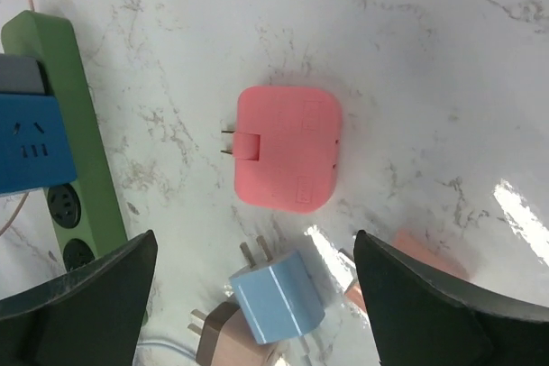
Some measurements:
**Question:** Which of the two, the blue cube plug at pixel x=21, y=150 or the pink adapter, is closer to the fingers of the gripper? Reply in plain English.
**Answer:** If you compare the blue cube plug at pixel x=21, y=150 and the pink adapter, the one nearest the gripper jaws is the pink adapter.

